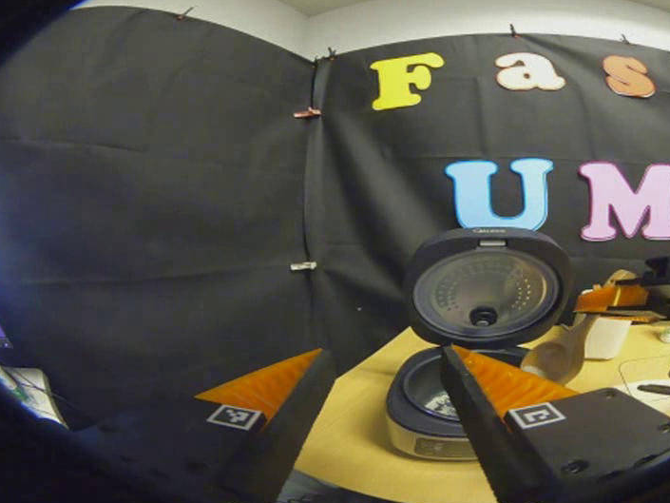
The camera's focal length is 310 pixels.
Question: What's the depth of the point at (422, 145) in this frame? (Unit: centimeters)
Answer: 93.1

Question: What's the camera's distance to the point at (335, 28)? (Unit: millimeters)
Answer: 1171

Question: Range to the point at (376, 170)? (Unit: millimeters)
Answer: 1027

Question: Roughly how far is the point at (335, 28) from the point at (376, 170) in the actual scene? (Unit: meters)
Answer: 1.010

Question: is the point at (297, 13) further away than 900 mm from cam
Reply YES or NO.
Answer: YES

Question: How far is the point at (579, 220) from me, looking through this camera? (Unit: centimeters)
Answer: 68.9

